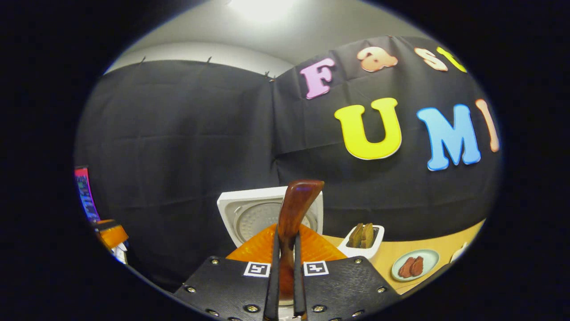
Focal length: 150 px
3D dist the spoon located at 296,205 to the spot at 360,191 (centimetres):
65.6
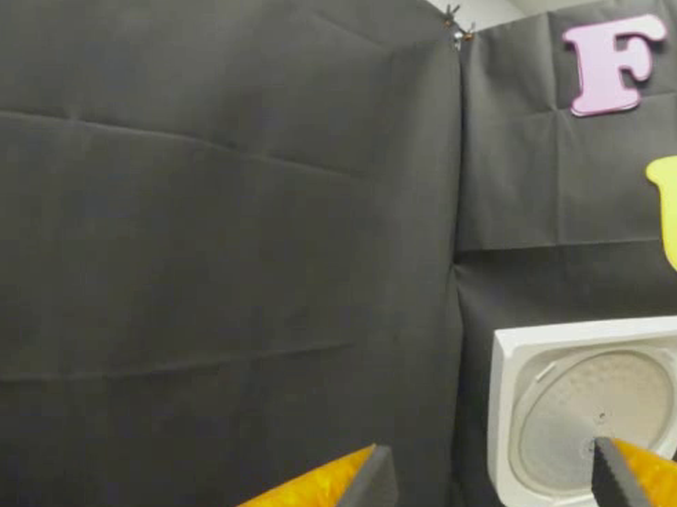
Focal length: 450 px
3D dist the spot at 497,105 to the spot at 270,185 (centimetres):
74.1
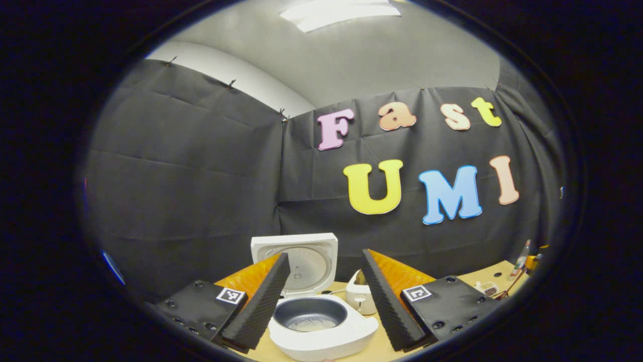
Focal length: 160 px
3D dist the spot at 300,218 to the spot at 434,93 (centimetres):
138.3
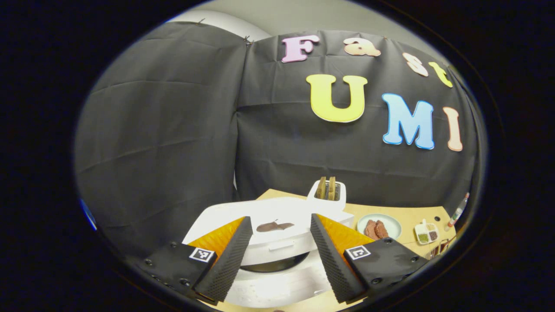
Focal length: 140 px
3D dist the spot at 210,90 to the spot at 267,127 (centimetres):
48.7
